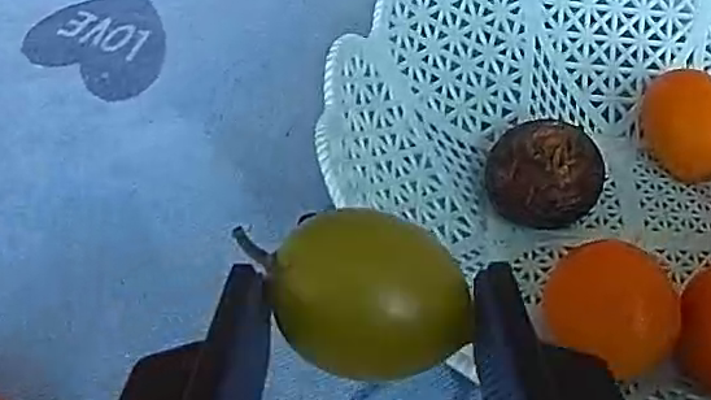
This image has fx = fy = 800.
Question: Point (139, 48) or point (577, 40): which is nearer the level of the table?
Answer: point (139, 48)

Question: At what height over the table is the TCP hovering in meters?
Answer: 0.098

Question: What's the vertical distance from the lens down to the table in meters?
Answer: 0.211

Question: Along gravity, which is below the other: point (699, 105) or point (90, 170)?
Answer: point (90, 170)

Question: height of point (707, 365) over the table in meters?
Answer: 0.026

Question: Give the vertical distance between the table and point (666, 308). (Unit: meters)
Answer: 0.031

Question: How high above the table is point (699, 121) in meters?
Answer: 0.027

